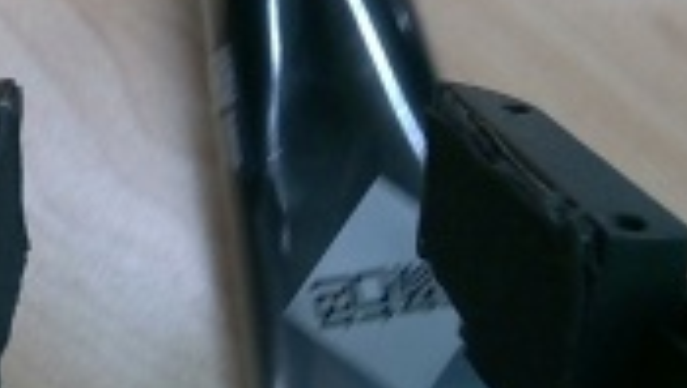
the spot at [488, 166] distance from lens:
0.09m
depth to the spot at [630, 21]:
0.22m
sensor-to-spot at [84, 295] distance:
0.16m
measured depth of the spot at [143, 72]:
0.18m
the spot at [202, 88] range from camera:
0.18m
